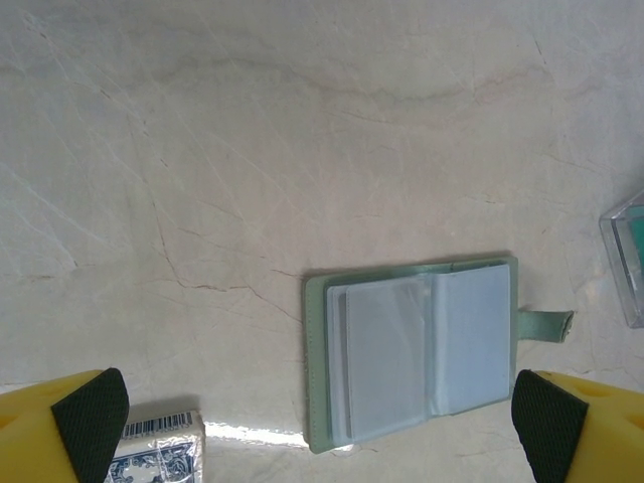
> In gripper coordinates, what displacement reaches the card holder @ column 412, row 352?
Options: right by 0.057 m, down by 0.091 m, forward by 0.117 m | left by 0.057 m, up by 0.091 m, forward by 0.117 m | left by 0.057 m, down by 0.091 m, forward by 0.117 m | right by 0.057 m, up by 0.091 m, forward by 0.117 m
right by 0.057 m, down by 0.091 m, forward by 0.117 m
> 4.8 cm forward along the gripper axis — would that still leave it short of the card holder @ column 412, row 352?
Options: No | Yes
Yes
